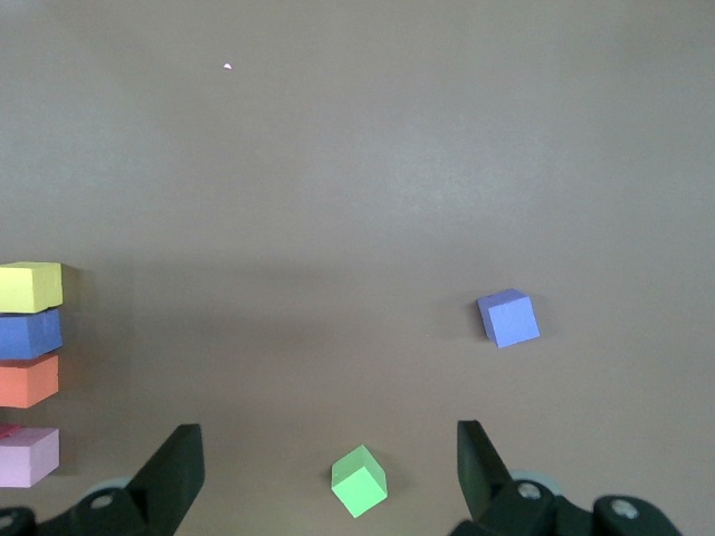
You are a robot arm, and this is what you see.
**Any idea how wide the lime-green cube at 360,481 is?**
7.8 cm.

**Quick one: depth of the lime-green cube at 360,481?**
62.2 cm.

